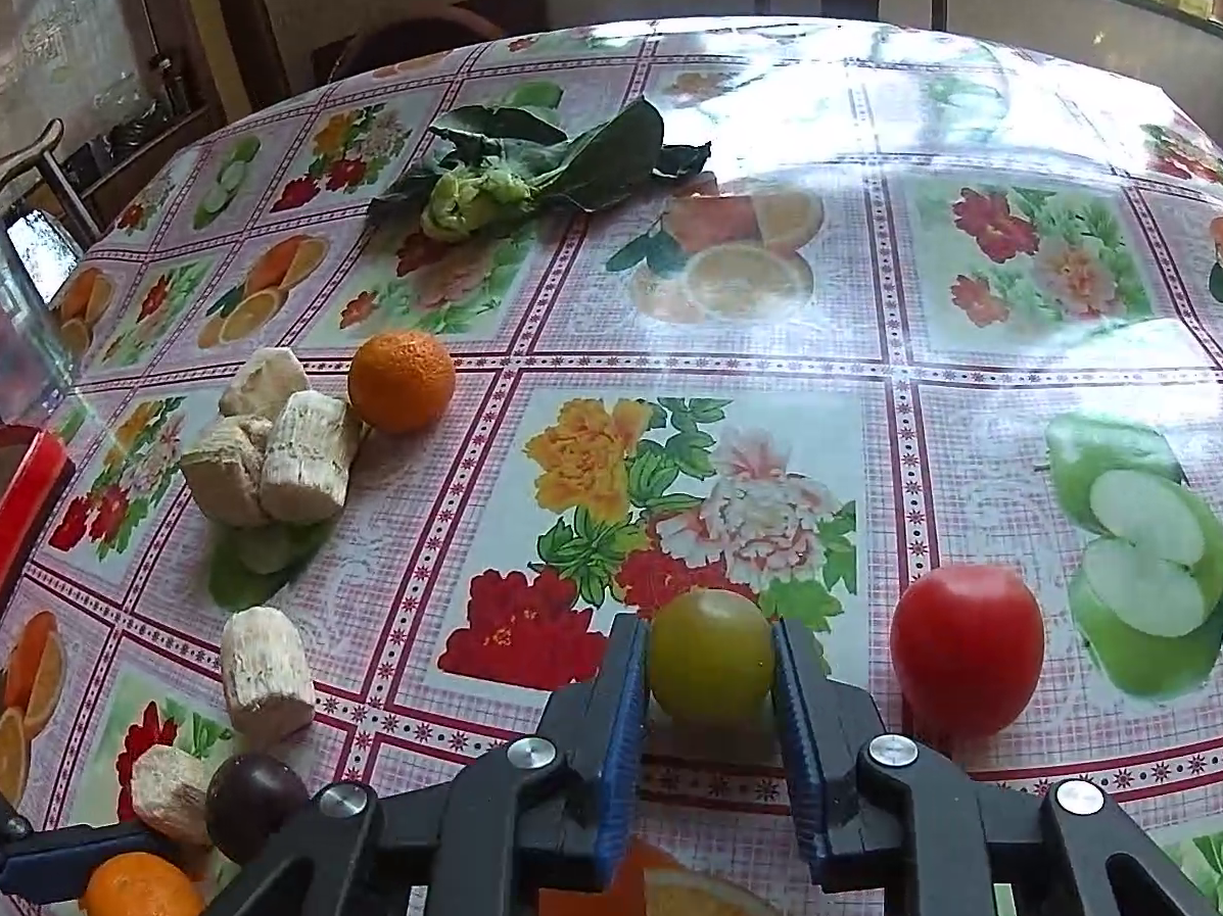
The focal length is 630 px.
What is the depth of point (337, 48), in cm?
127.8
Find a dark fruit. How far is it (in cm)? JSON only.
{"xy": [254, 793], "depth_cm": 9.3}
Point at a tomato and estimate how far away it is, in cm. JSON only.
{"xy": [970, 636], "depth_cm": 10.4}
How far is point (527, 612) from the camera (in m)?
0.143
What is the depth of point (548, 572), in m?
0.149
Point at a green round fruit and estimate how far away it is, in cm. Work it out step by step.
Pixel: (708, 636)
Endpoints: (711, 589), (711, 725)
Span in pixels = 725 - 589 = 136 px
Real span ≈ 2.6 cm
Depth = focal length × real span / span in pixels = 630 × 2.6 / 136 = 12.0 cm
